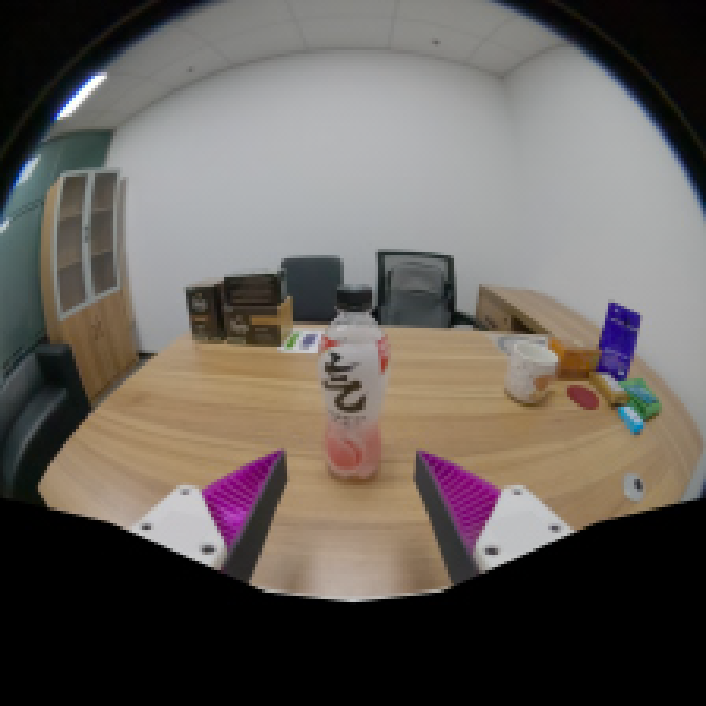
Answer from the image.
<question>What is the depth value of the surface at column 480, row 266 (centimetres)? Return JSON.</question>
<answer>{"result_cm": 166.7}</answer>
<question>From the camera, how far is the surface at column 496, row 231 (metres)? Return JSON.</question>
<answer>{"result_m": 1.557}</answer>
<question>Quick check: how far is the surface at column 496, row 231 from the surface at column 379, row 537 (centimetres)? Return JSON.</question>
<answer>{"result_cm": 191.2}</answer>
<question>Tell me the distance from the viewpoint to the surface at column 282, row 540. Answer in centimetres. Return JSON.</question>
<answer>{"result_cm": 21.6}</answer>
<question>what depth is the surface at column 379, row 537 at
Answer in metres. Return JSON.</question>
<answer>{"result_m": 0.225}</answer>
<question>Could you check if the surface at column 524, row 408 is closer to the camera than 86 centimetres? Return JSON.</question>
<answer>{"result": true}</answer>
